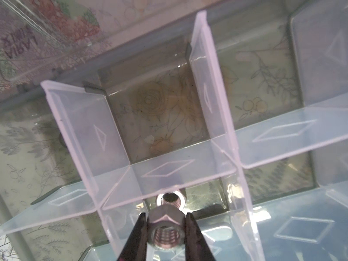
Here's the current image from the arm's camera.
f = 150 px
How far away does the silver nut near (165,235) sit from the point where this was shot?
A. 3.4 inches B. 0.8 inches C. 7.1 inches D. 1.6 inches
A. 3.4 inches
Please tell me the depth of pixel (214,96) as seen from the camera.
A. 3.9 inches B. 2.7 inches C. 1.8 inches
B. 2.7 inches
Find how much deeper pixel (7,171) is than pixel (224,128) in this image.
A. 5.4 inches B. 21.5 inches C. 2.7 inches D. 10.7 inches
C. 2.7 inches
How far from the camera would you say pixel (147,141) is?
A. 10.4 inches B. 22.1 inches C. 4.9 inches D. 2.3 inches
C. 4.9 inches
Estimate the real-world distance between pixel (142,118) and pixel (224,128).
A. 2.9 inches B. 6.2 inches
A. 2.9 inches
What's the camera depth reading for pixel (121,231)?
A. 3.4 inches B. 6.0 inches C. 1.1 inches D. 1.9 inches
A. 3.4 inches
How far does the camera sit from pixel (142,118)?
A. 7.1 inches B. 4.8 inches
B. 4.8 inches
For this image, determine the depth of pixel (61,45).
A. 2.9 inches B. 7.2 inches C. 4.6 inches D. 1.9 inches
C. 4.6 inches
